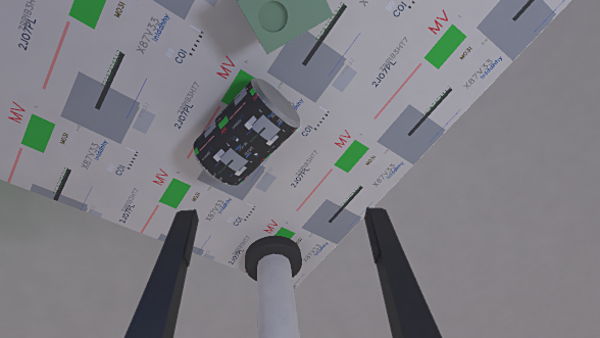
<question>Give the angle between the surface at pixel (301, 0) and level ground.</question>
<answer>0 degrees</answer>
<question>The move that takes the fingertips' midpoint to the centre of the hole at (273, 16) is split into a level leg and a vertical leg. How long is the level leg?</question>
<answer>3.9 centimetres</answer>
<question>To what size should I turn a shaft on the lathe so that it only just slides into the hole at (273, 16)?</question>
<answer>2.6 centimetres</answer>
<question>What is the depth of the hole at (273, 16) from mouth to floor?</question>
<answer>0.5 centimetres</answer>
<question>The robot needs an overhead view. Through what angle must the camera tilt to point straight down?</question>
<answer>34 degrees</answer>
